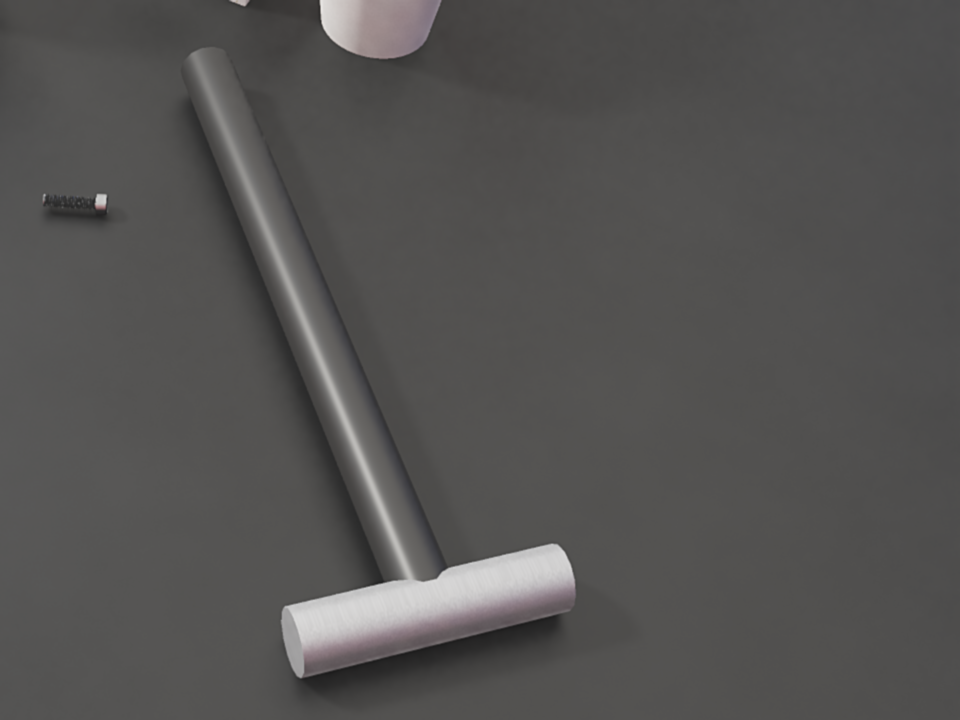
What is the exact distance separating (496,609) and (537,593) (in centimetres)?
1.8

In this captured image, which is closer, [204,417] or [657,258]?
[204,417]

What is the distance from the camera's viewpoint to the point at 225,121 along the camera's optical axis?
0.844 metres

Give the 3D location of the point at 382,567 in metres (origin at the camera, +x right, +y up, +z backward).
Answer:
(-0.038, -0.080, -0.715)

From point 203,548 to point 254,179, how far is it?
18.2cm

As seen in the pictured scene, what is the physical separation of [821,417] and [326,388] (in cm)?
22.3

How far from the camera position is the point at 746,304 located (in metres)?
0.858

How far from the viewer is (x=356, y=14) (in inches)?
35.51

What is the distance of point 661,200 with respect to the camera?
2.930 feet

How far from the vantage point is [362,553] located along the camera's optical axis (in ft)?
2.412

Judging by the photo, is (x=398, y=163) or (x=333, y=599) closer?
(x=333, y=599)

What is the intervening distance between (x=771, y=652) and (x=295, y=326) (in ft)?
0.776

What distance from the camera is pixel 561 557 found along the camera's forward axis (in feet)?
2.353

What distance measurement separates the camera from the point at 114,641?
69.2 centimetres

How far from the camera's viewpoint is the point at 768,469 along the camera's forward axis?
0.797 metres

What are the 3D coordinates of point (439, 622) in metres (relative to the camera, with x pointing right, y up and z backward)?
(-0.015, -0.098, -0.696)

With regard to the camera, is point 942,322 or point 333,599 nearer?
point 333,599
